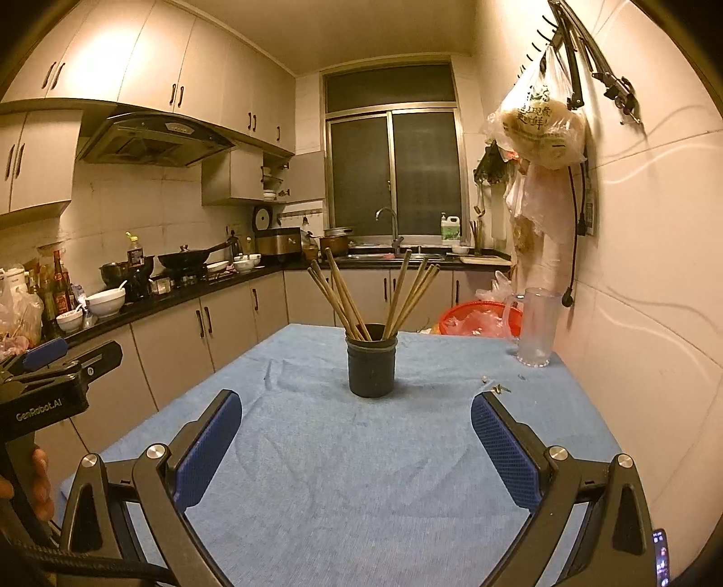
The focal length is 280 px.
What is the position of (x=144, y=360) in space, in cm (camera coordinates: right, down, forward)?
(-83.6, 19.1, 84.9)

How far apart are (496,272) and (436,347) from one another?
2.783 feet

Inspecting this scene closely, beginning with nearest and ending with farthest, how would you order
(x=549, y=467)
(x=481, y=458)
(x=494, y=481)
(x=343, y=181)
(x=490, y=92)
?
(x=549, y=467) → (x=494, y=481) → (x=481, y=458) → (x=490, y=92) → (x=343, y=181)

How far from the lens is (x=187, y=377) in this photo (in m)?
1.078

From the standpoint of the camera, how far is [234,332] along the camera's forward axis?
140.3cm

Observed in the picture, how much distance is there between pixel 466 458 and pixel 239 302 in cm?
140.3

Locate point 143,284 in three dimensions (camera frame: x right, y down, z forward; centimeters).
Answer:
(-89.6, -11.6, 91.1)

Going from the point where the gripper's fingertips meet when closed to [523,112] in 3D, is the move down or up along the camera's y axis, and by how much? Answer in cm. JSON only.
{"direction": "up", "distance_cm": 51.4}

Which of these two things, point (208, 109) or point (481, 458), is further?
point (208, 109)

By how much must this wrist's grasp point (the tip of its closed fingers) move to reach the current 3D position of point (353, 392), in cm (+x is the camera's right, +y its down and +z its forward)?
(-0.6, 9.6, 31.9)

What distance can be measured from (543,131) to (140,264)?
1425 mm

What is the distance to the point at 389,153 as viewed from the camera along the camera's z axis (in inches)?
78.86

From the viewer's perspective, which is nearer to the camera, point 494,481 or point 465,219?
point 494,481

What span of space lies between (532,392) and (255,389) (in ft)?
1.601

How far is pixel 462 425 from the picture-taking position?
34.6 centimetres

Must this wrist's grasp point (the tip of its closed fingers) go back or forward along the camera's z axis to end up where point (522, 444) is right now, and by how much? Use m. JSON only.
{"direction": "back", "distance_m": 0.060}

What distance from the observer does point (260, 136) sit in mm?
1616

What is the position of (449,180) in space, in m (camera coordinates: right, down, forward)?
(0.743, -1.050, 1.948)

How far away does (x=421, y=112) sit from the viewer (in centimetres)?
181.4

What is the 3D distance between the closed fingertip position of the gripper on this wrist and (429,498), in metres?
0.206

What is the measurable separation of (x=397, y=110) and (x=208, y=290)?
6.599 ft

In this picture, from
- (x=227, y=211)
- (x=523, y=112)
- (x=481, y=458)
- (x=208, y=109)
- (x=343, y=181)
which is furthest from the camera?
(x=343, y=181)

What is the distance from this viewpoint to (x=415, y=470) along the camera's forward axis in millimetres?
278

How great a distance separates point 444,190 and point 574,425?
2.074 metres

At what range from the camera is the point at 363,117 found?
1.952 metres

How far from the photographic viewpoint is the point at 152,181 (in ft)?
3.988

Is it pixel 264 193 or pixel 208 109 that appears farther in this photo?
pixel 264 193
